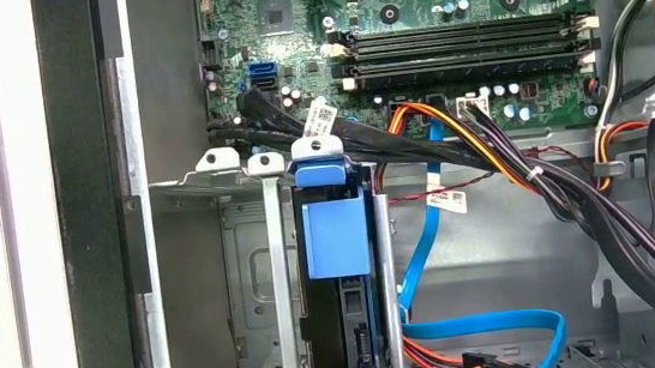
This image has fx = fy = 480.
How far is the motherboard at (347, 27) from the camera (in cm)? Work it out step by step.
Actual span: about 24.0 cm
Edges: (199, 27), (595, 27)
Span in the image = 595 - 199 = 396 px
Distance = focal length * actual span / span in the image = 480 * 24.0 / 396 = 29.1 cm
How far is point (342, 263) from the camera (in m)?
0.163
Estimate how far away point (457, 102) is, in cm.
27.7
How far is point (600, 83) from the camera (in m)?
0.294
